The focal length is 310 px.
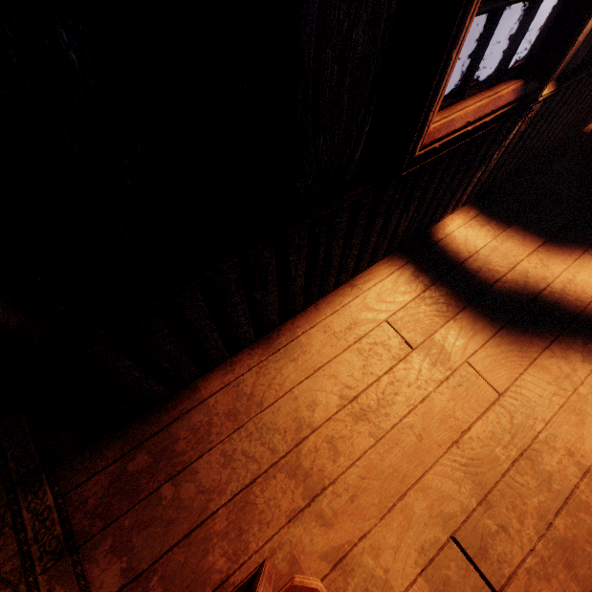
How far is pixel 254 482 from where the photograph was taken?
153 centimetres

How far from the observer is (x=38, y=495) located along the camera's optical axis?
4.81 feet

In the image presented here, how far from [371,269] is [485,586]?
1738mm

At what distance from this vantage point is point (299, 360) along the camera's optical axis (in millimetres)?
1867

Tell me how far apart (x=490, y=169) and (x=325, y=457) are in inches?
93.2

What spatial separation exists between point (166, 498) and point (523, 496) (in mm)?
1753

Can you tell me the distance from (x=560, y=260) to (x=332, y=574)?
2561 mm

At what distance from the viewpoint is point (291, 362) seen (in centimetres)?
186

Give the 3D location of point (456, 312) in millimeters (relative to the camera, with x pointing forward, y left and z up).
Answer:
(2058, -1077, -111)

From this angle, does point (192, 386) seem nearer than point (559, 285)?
Yes

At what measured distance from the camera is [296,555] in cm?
139

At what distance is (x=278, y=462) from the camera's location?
1579mm

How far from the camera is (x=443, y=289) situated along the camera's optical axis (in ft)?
7.06

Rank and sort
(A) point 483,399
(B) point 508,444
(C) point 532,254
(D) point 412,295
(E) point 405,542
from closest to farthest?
(E) point 405,542
(B) point 508,444
(A) point 483,399
(D) point 412,295
(C) point 532,254

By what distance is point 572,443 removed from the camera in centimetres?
166

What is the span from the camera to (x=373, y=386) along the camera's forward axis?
179 centimetres

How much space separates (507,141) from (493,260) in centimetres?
83

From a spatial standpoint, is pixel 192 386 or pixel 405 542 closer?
pixel 405 542

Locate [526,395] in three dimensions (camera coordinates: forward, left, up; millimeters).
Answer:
(1785, -1338, -580)

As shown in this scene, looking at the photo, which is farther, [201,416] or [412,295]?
[412,295]

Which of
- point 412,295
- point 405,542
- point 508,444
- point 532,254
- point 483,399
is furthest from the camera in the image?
point 532,254

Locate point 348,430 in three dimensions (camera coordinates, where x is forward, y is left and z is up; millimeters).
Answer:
(1665, -284, -733)

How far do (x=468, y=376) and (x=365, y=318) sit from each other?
0.68m
